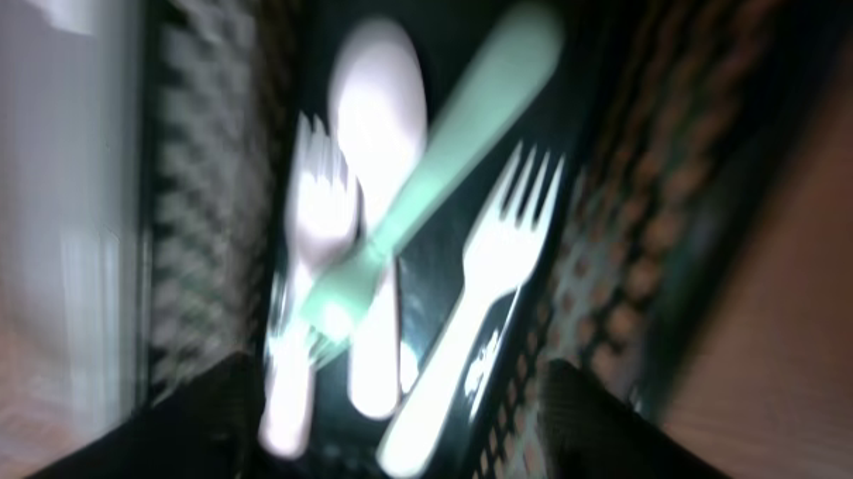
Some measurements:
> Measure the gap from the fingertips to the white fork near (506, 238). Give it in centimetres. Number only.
10.0
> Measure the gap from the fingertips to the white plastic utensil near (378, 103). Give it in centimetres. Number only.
11.0
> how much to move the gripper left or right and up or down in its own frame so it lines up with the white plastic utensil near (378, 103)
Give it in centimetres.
left 0.8, then up 4.1
